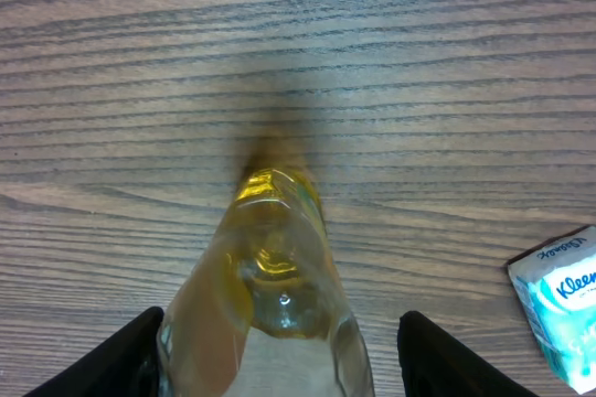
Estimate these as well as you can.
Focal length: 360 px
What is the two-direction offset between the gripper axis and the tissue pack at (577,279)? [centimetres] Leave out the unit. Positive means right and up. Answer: +14.0, -3.8
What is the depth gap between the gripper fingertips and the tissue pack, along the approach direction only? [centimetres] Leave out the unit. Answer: 7.1
